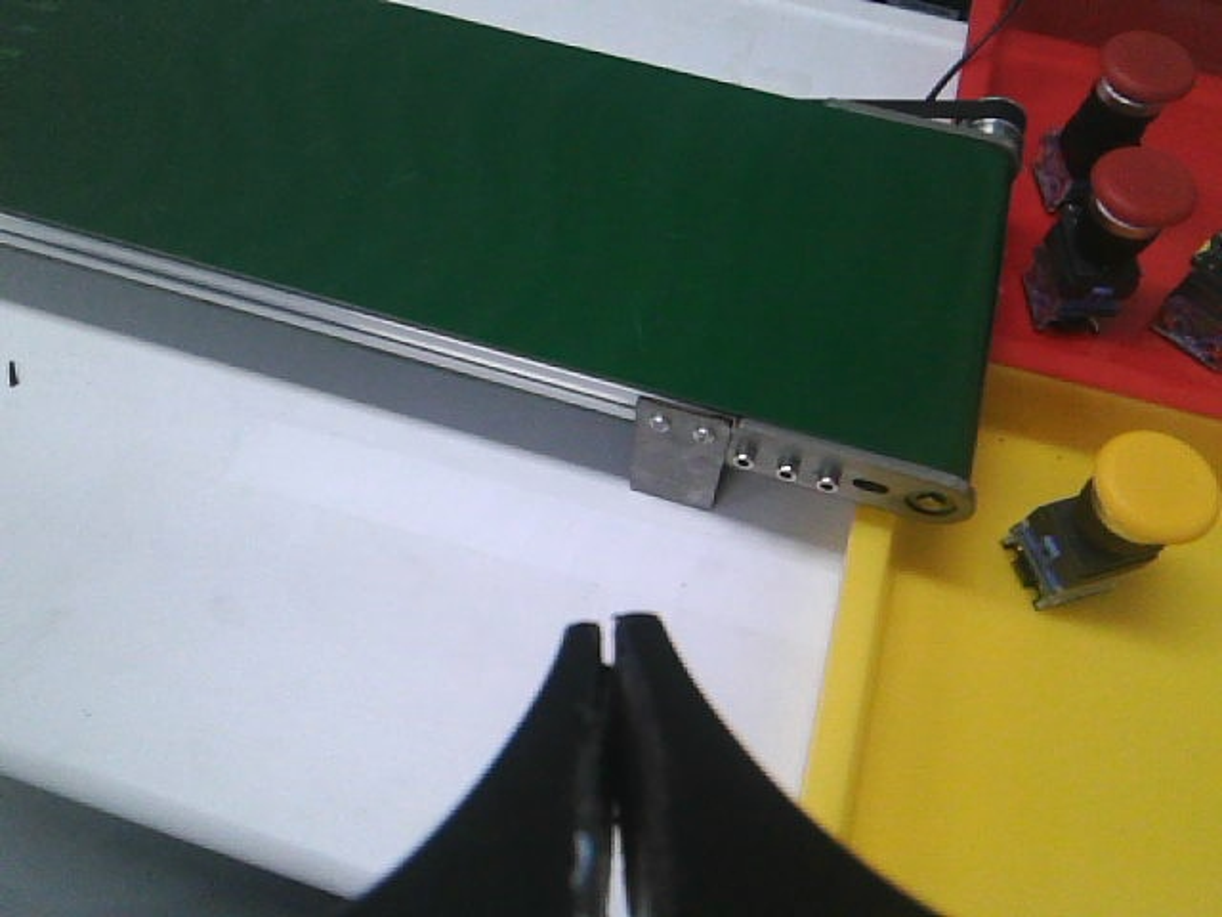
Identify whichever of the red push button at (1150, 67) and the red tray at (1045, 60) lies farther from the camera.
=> the red tray
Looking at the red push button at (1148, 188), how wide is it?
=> approximately 0.036m
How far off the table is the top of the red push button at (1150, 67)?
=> approximately 0.079m
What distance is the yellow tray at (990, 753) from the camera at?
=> approximately 0.327m
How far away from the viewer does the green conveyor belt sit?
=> approximately 0.340m
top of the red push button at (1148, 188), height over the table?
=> approximately 0.081m
